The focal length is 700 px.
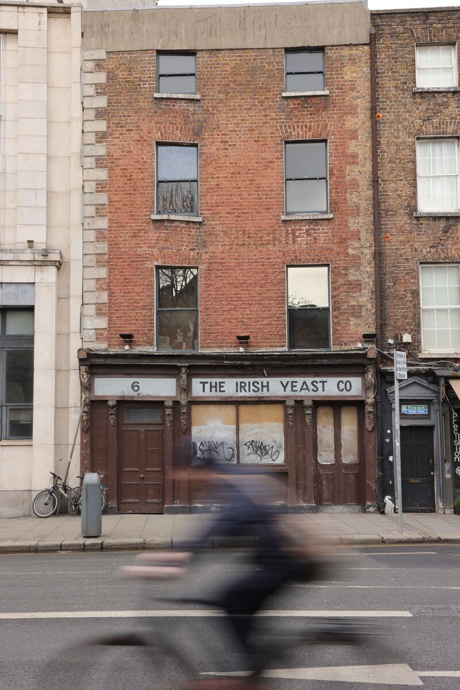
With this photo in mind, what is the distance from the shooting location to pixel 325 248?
18.5 m

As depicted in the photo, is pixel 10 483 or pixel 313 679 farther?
pixel 10 483

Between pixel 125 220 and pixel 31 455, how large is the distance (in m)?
6.54

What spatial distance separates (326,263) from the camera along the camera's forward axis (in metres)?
18.5

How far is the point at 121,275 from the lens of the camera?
1831 centimetres

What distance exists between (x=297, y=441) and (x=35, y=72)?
11919 mm

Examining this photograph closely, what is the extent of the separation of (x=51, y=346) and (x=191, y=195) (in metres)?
5.45

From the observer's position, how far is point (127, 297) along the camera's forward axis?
1828cm

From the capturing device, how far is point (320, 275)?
61.0ft

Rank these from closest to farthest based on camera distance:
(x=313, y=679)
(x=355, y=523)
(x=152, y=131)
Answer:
(x=313, y=679) < (x=355, y=523) < (x=152, y=131)

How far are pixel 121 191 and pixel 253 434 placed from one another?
7.28 meters

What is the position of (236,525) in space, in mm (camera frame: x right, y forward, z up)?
(45, 5207, -1345)

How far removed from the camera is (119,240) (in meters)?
18.4

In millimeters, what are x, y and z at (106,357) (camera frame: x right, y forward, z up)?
(-3109, 17625, -304)

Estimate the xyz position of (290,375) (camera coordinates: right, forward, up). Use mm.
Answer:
(1556, 17938, -782)

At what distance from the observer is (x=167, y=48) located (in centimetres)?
1884

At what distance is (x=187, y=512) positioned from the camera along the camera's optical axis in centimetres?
1761

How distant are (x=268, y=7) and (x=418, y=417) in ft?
38.2

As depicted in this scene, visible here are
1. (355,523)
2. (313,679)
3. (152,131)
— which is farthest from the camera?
(152,131)

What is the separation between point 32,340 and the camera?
18.2 metres

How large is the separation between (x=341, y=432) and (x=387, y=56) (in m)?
10.1

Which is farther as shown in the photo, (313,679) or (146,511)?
(146,511)

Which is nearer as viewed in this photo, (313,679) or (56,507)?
(313,679)
